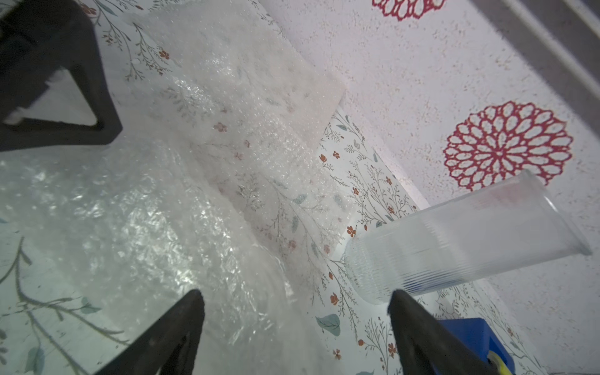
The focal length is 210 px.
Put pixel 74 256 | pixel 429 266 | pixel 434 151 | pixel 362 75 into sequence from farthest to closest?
pixel 362 75
pixel 434 151
pixel 429 266
pixel 74 256

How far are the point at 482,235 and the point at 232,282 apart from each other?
0.232m

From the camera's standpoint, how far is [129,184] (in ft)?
0.649

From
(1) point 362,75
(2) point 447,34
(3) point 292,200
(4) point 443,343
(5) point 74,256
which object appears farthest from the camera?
(1) point 362,75

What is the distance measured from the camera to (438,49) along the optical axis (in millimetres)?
395

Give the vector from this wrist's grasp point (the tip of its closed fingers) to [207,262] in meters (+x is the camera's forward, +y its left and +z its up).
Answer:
(0.105, 0.087, -0.020)

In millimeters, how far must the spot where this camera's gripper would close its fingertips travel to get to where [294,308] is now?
148

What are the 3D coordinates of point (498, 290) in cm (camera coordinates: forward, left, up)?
(47.5, -45.6, -22.5)

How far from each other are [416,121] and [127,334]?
54.4 cm

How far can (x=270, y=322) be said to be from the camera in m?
0.205

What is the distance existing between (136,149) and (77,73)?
0.150 m

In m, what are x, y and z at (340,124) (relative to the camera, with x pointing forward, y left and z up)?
(0.471, -0.097, 0.125)

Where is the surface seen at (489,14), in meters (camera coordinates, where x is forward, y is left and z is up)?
(0.341, -0.315, 0.259)

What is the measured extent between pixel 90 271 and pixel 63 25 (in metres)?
0.157

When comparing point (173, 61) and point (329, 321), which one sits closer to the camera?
point (329, 321)

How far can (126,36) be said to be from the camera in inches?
10.93

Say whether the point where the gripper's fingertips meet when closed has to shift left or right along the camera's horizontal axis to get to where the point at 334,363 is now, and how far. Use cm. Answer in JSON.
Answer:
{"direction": "right", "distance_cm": 3.8}

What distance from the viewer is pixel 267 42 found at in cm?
47.2

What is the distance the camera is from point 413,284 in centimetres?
23.1

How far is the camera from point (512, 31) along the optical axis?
0.333 metres

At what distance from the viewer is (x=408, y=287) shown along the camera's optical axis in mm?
236

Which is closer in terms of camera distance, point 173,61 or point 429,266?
point 429,266

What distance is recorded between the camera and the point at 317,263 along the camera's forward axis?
0.266 metres

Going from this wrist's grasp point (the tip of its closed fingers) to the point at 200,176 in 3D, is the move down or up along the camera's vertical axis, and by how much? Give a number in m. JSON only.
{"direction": "up", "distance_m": 0.059}

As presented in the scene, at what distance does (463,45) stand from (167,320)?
0.531m

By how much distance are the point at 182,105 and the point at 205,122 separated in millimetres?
35

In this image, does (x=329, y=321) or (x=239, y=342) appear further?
(x=329, y=321)
